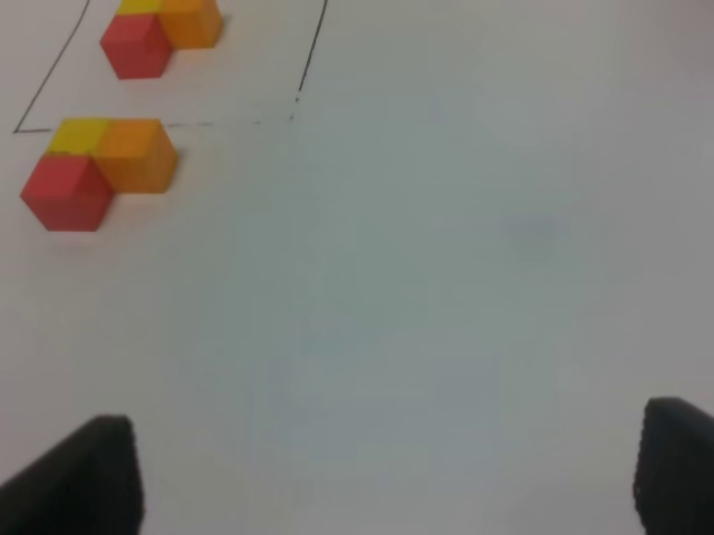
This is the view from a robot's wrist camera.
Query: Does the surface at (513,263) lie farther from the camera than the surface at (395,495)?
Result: Yes
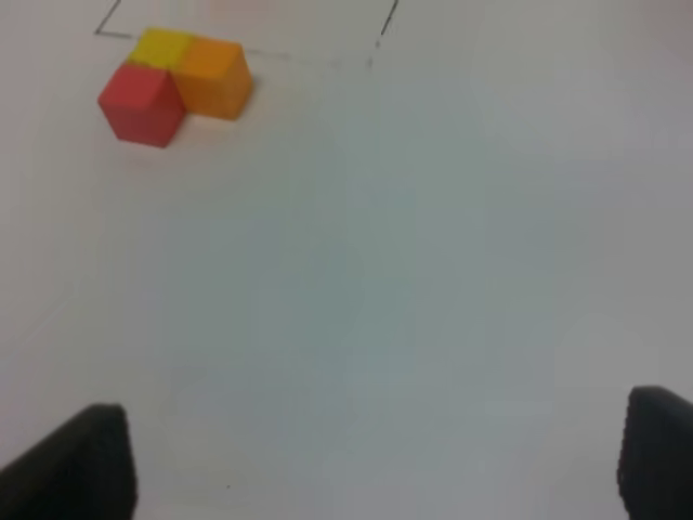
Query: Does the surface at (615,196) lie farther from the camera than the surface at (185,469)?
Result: Yes
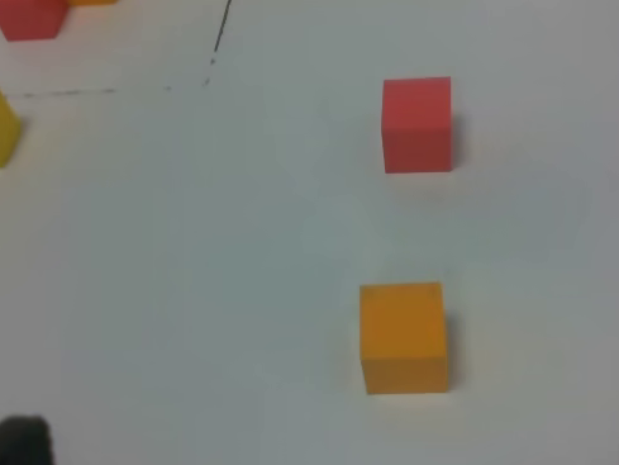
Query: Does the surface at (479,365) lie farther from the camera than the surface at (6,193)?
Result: No
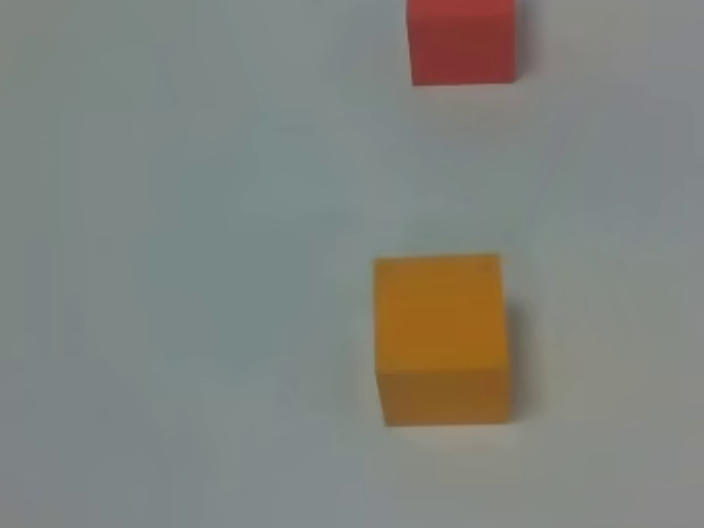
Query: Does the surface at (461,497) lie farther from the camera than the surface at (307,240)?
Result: No
